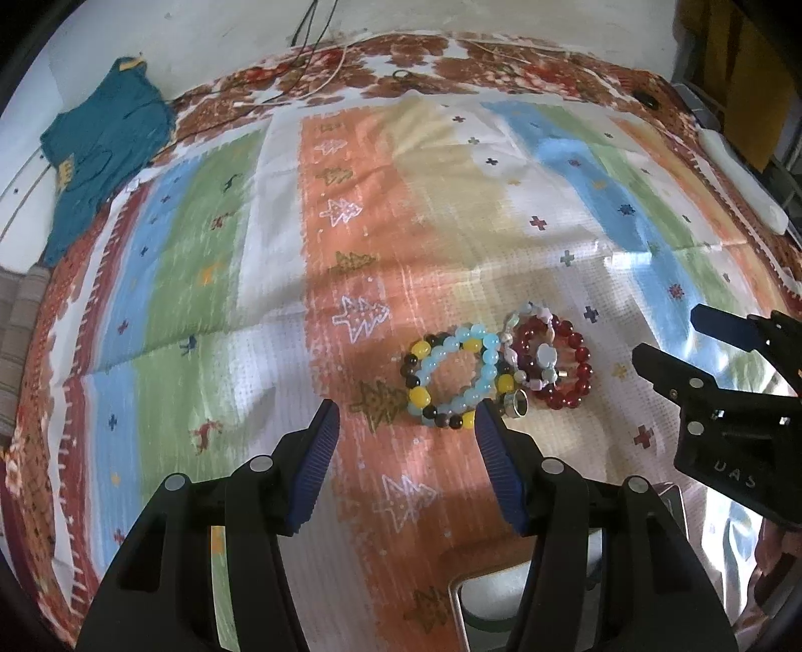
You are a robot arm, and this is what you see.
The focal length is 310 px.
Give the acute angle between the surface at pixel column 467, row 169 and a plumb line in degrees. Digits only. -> 90
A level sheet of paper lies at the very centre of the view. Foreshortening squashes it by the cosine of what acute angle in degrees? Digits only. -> 27
